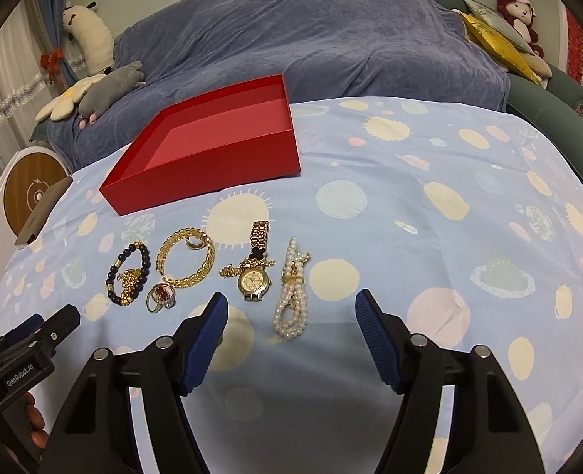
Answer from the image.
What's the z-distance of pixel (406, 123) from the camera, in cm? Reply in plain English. The depth of pixel (406, 123) is 28.0 cm.
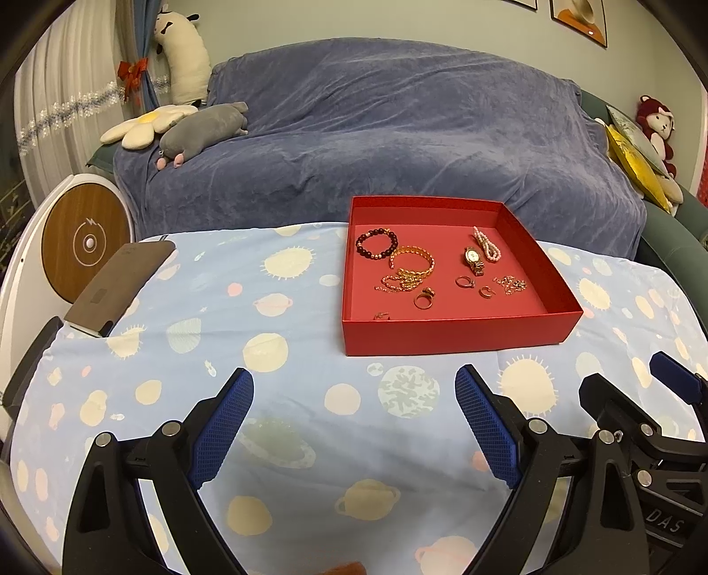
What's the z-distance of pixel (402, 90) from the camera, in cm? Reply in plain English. The depth of pixel (402, 90) is 89.2 cm.
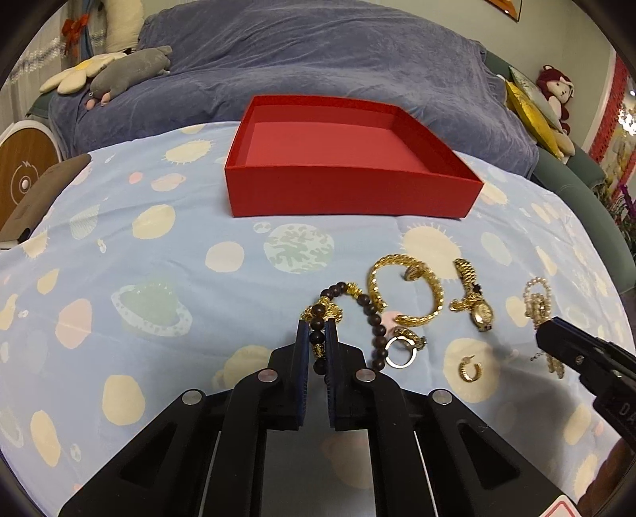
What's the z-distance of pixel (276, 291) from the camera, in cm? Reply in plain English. The depth of pixel (276, 291) is 16.0 cm.
